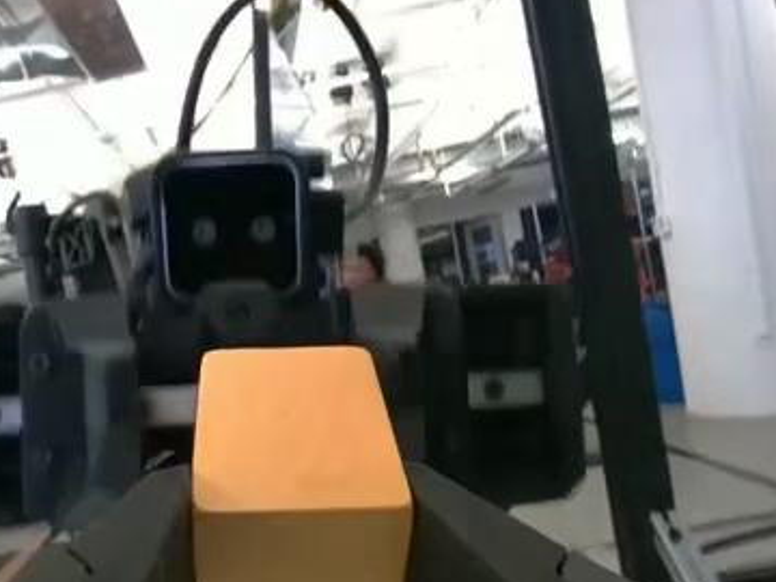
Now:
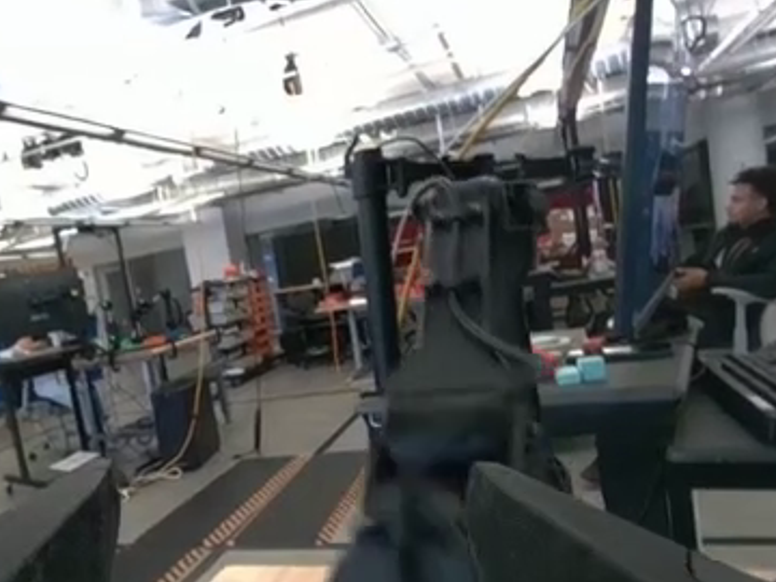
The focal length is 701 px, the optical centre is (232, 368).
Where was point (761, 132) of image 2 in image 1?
[415, 233]
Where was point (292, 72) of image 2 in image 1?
[4, 154]
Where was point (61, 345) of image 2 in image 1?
out of view
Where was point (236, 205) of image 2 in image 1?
out of view
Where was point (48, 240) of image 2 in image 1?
out of view
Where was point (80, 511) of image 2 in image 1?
on the gripper
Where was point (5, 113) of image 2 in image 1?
out of view
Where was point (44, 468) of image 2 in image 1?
out of view
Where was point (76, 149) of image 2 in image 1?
out of view
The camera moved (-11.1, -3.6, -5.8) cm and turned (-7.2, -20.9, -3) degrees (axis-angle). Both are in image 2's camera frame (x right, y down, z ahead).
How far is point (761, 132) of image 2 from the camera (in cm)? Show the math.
In image 1: (415, 233)
Lens distortion: too large to triangulate
Depth ≈ 454.3 cm
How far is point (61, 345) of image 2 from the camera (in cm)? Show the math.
In image 1: out of view, so can't triangulate
Depth ≈ 425.3 cm
